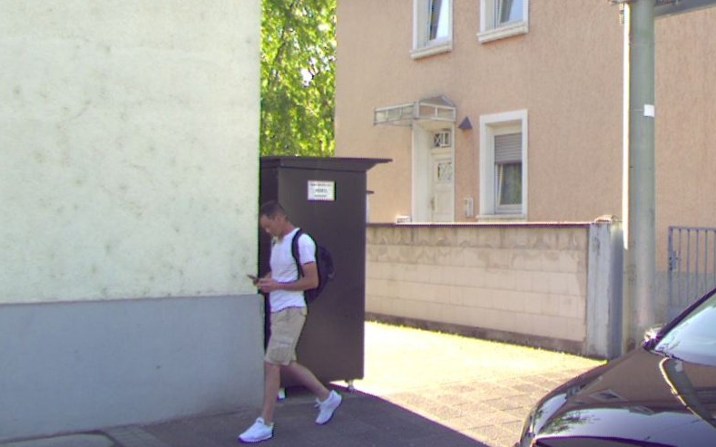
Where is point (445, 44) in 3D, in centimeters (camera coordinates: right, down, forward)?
(173, -337, 1767)

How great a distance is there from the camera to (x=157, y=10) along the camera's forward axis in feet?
22.9

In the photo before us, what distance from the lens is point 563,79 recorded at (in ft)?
49.2

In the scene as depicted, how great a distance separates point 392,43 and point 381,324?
8.28 m

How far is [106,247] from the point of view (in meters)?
6.78

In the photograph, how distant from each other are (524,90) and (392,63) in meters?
4.24

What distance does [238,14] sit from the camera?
735 cm

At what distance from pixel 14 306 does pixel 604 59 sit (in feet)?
34.4

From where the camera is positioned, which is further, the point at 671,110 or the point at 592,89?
the point at 592,89

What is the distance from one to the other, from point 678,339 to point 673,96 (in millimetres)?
9253

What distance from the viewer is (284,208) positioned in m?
6.55

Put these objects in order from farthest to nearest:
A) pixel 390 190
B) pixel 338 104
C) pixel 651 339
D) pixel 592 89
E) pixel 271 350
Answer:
pixel 338 104, pixel 390 190, pixel 592 89, pixel 271 350, pixel 651 339

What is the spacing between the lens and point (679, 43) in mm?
12946

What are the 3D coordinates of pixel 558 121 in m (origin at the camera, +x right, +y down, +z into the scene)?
(3.42, -1.69, 15.05)

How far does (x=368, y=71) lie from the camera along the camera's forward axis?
20.1 meters

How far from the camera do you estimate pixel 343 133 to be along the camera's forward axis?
21.0 metres

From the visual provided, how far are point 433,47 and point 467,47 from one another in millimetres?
1022

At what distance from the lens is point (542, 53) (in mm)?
15401

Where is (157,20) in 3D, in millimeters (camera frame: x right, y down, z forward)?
(-1463, -1453, 6995)

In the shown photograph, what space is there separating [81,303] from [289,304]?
1.44 m

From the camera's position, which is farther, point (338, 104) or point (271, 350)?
point (338, 104)

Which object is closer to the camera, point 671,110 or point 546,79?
point 671,110

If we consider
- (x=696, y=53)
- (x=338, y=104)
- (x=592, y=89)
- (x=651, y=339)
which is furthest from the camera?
(x=338, y=104)
